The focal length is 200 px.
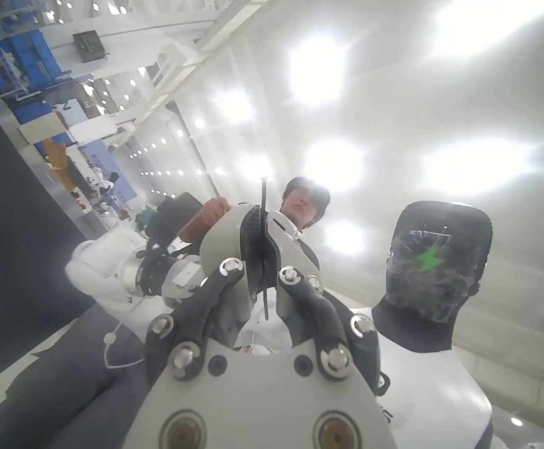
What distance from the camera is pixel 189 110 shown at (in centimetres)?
608.7

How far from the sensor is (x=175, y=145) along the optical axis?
21.217ft

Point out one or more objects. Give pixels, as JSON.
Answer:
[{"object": "black zip tie", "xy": [264, 190]}]

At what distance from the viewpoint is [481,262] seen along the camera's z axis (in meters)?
0.315

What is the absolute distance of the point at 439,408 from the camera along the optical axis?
22.0 cm

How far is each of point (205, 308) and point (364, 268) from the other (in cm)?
500.4

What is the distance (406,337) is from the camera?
322mm

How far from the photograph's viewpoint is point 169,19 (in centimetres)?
435.0

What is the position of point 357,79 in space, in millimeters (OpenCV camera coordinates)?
(1472, -2304, 3121)

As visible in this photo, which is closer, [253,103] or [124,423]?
[124,423]

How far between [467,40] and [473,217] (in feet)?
11.399

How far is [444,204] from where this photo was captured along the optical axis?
365 millimetres

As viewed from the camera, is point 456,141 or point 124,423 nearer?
point 124,423

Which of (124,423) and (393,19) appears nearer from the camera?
(124,423)

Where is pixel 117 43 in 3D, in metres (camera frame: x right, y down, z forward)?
(-3.425, -4.190, 4.313)

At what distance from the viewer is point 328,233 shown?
15.388ft

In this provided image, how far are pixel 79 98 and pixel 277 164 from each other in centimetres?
523.1

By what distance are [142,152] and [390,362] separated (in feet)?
26.100
